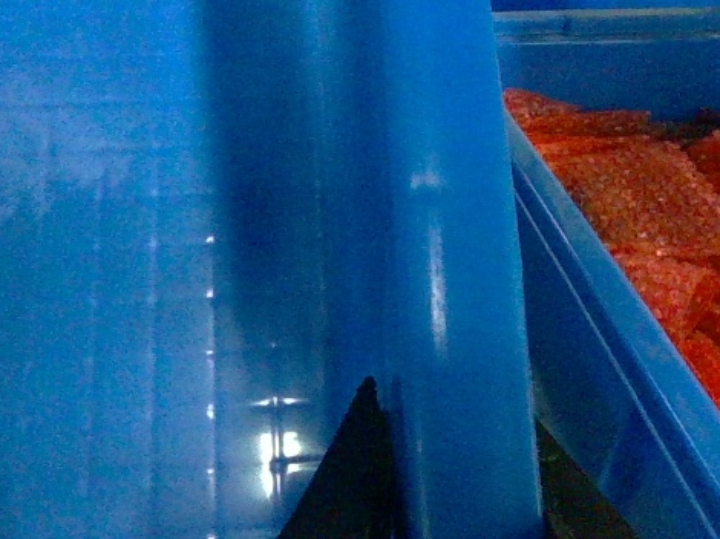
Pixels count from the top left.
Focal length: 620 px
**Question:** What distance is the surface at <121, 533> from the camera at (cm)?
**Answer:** 20.8

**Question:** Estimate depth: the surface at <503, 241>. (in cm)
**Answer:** 7.5

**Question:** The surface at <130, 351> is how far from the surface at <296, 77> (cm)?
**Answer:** 12.7

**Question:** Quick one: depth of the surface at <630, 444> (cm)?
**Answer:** 24.6

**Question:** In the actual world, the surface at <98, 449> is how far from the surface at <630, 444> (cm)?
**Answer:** 20.3

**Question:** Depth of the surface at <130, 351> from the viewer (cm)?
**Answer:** 22.6

